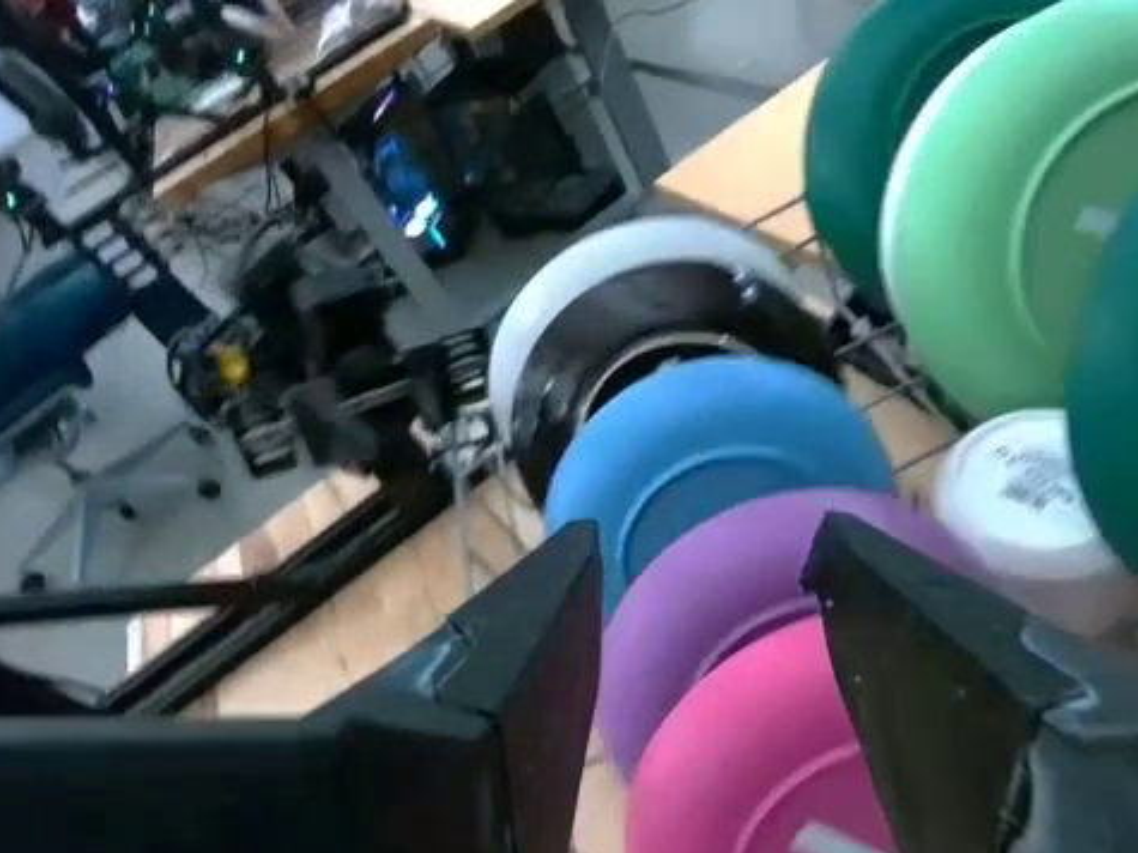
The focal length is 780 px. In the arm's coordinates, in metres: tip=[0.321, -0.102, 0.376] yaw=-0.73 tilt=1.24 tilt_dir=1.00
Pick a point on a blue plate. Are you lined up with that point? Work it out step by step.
Blue plate: at (734, 430)
Going straight down, the gripper lands: below the picture
Gap right in the picture ≈ -0.037 m
Gap up in the picture ≈ 0.217 m
Picture right, in the arm's axes = (cos(yaw), sin(yaw)) = (cos(-0.73), sin(-0.73)) = (0.745, -0.667)
Picture up, in the arm's axes = (-sin(yaw), cos(yaw)) = (0.667, 0.745)
Move = gap right · picture right + gap up · picture up = -0.037 · (0.745, -0.667) + 0.217 · (0.667, 0.745) = (0.117, 0.186) m
Target = tip + move = (0.321, -0.102) + (0.117, 0.186) = (0.438, 0.084) m
Distance to move = √(0.117² + 0.186²) = 0.220 m
Lined up (within 0.02 m)? 0.220 ≥ 0.02, so no
